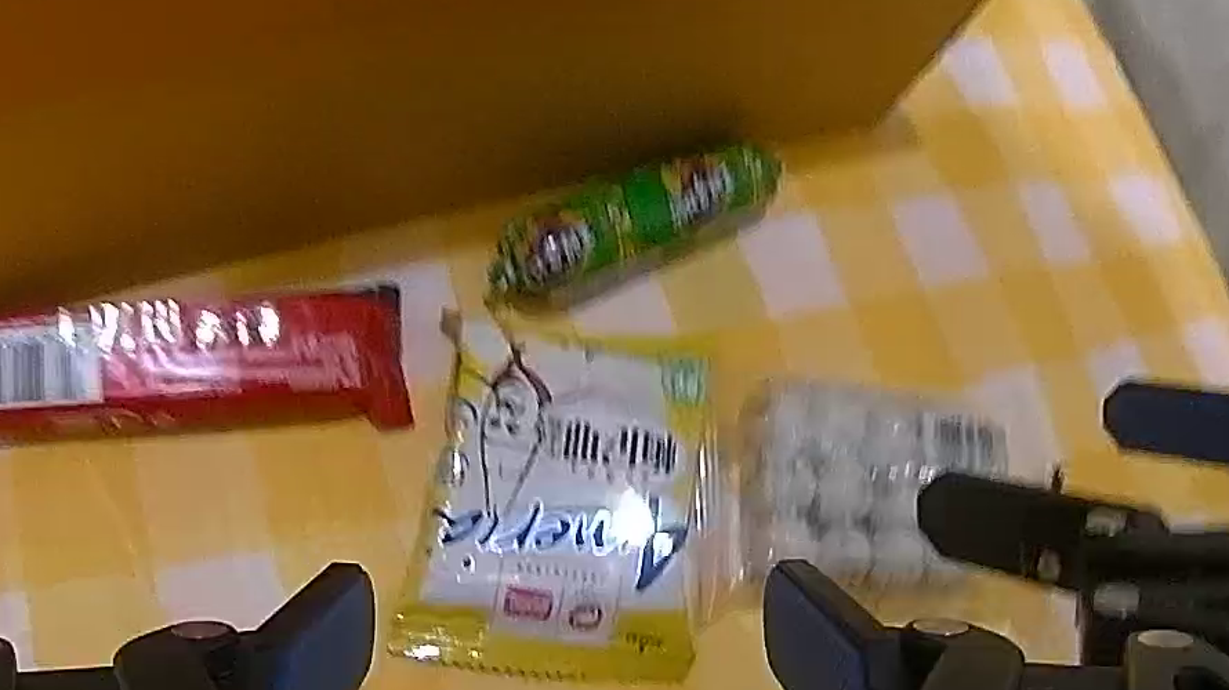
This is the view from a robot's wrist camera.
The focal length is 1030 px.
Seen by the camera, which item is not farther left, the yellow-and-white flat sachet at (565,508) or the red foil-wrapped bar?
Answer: the yellow-and-white flat sachet
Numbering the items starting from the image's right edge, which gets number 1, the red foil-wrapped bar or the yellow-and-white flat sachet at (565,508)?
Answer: the yellow-and-white flat sachet
